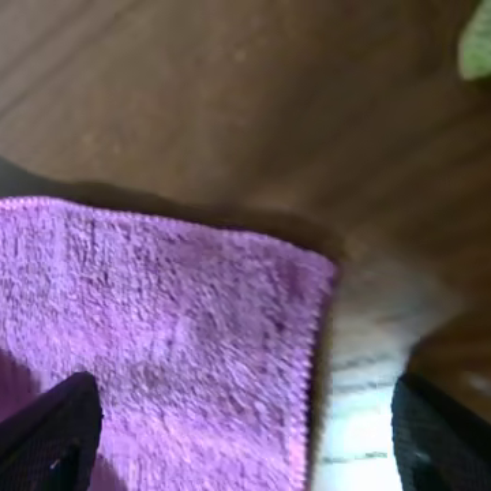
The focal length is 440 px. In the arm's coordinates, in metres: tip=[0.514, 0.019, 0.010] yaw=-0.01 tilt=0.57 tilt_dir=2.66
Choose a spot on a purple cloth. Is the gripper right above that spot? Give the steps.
Purple cloth: pixel (19, 291)
Going straight down, the gripper lands at: (279, 371)
Error right in the image ≈ -0.095 m
Error up in the image ≈ 0.007 m
Image right, in the arm's axes = (cos(yaw), sin(yaw)) = (cos(-0.01), sin(-0.01)) = (1.000, -0.010)
Image up, in the arm's axes = (-sin(yaw), cos(yaw)) = (0.010, 1.000)
Move = error right × image right + error up × image up = -0.095 × (1.000, -0.010) + 0.007 × (0.010, 1.000) = (-0.095, 0.008) m
New position = tip + move = (0.514, 0.019) + (-0.095, 0.008) = (0.419, 0.027) m
Length of the move = √((-0.095)² + 0.008²) = 0.095 m
Lined up (within 0.02 m)? 0.095 ≥ 0.02, so no
